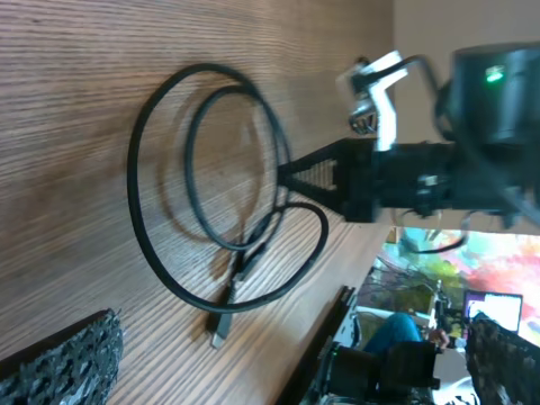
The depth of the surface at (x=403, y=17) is seventy-five centimetres.
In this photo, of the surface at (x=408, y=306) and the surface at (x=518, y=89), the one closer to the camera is the surface at (x=518, y=89).
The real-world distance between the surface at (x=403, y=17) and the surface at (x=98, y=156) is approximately seventy-six centimetres.
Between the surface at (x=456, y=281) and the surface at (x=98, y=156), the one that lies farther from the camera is the surface at (x=456, y=281).
